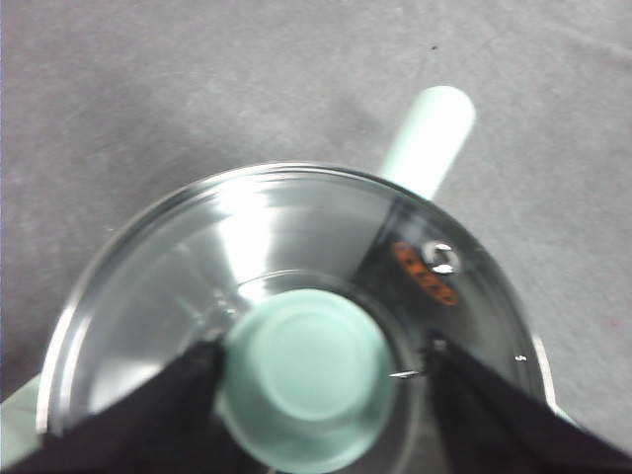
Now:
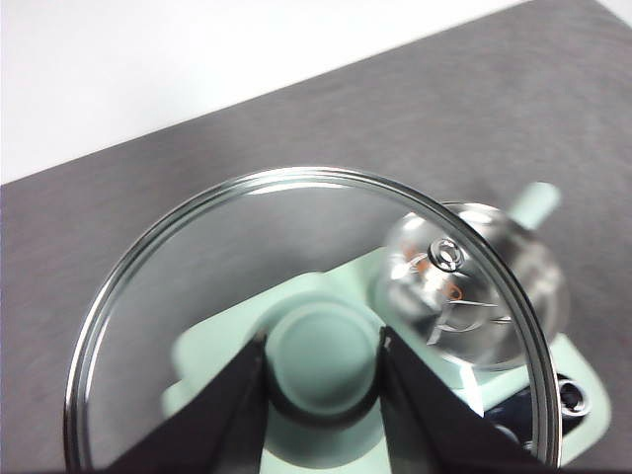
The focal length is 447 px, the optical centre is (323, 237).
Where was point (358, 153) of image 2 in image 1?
[126, 94]
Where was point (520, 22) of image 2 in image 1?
out of view
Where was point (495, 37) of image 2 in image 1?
out of view
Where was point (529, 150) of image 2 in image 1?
[415, 33]
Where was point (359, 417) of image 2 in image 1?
moved
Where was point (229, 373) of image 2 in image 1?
on the gripper
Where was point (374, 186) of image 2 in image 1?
moved
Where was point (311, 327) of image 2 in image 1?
moved
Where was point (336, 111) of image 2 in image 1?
[77, 25]
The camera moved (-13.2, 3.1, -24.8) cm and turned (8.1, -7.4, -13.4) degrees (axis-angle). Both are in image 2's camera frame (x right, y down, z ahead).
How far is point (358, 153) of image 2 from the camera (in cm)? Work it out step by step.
Same point in image 1: (126, 94)
Lens distortion: small
Corrected for the turn = (126, 94) rotated by (-8.1, 7.4, 13.4) degrees = (225, 133)
Parallax in x = 225 - 358 = -133 px
Pixels from centre = 225 - 323 = -98 px
Depth = (focal length × move right - pixels from centre × move ahead) / parallax = (447 × (-13.2) - (-98) × (-24.8)) / (-133) = (-5900.4 - 2430.4) / (-133) = -8330.8 / (-133) = 62.6 cm
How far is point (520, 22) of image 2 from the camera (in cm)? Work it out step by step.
Same point in image 1: out of view, so can't triangulate
Depth ≈ 79.3 cm
